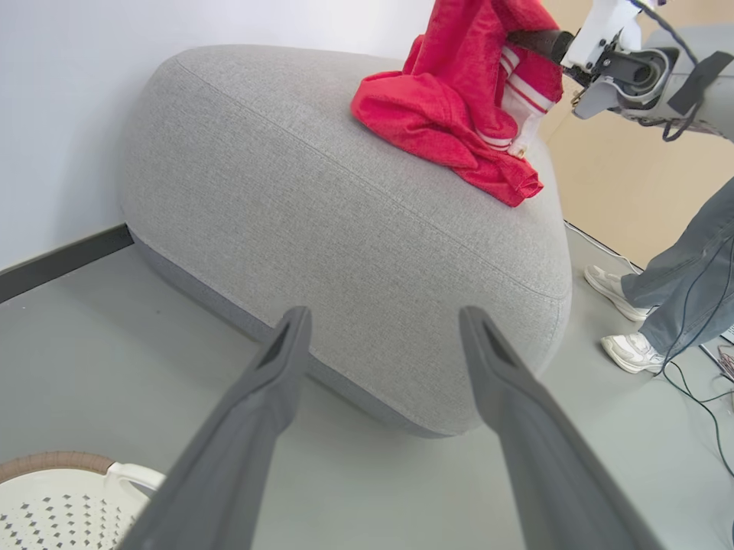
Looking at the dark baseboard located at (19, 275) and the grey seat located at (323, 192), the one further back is the dark baseboard.
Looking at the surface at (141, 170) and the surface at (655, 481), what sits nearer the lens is the surface at (141, 170).
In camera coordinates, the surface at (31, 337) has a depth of 430 mm.
